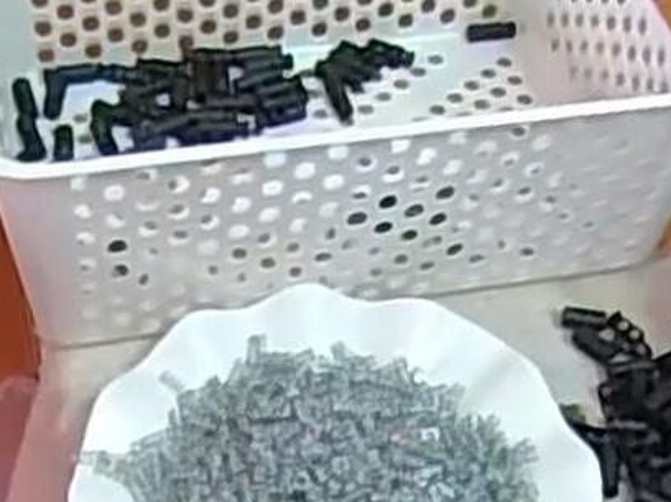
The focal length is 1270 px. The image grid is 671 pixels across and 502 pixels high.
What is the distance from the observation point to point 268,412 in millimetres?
455

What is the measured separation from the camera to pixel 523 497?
1.465 feet

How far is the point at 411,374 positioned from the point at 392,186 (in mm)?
75

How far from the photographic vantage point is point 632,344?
1.732 feet

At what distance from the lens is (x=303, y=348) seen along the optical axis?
19.63 inches

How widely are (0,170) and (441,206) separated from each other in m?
0.164

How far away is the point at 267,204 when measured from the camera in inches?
18.25

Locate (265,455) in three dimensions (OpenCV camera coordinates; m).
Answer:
(-0.024, 0.070, 0.434)

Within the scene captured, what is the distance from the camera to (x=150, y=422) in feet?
1.534

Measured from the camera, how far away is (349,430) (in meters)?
0.428

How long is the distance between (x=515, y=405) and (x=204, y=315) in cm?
12.5

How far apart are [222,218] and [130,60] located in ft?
0.612

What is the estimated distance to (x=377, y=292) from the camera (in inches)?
20.48

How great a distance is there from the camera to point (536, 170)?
0.487m

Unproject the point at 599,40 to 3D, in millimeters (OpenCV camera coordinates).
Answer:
(126, -100, 617)

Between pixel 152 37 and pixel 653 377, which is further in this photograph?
pixel 152 37

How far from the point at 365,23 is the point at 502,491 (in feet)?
0.929

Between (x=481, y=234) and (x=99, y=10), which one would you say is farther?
(x=99, y=10)

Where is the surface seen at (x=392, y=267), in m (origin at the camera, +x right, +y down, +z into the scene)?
(0.023, 0.007, 0.517)

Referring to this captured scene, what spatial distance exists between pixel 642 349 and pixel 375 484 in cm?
16.0
